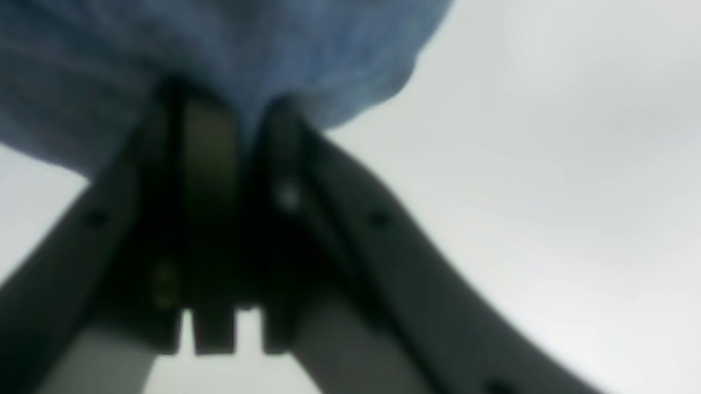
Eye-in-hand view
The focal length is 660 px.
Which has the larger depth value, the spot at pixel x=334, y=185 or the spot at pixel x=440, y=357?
the spot at pixel x=334, y=185
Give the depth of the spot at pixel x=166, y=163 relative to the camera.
3.7 inches
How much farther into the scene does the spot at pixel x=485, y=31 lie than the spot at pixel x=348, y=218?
5.4 inches
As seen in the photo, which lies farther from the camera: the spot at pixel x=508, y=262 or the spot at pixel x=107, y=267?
the spot at pixel x=508, y=262
